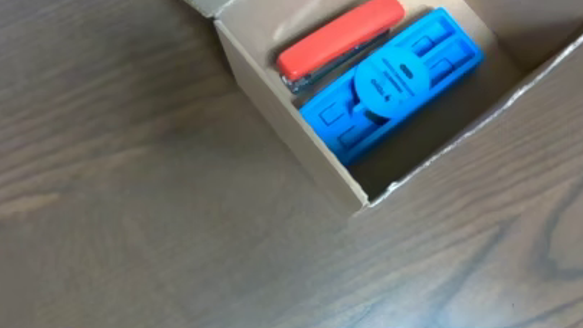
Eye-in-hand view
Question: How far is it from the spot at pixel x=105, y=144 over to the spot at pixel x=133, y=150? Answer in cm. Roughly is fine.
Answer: The distance is about 2 centimetres.

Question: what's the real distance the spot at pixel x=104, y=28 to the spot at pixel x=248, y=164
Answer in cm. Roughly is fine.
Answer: Straight line: 16 centimetres.

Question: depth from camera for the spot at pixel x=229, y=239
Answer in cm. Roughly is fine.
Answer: It's 34 centimetres away.

